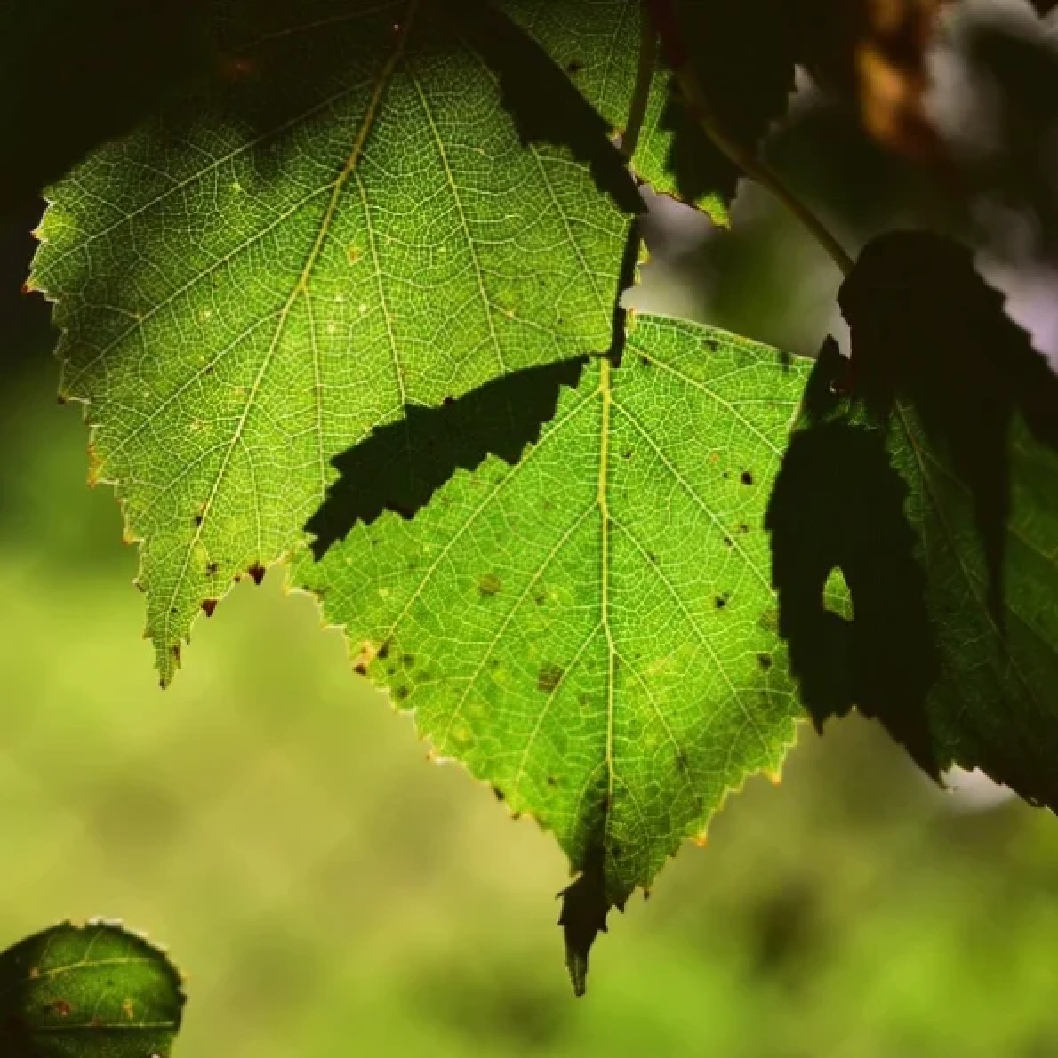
the green leaf at <594, 605> distance from lens	13.8 centimetres
the point at <132, 352> camera range	12.4 centimetres
point-to-point distance the point at <139, 406>–the green leaf at <594, 605>	3.4 centimetres
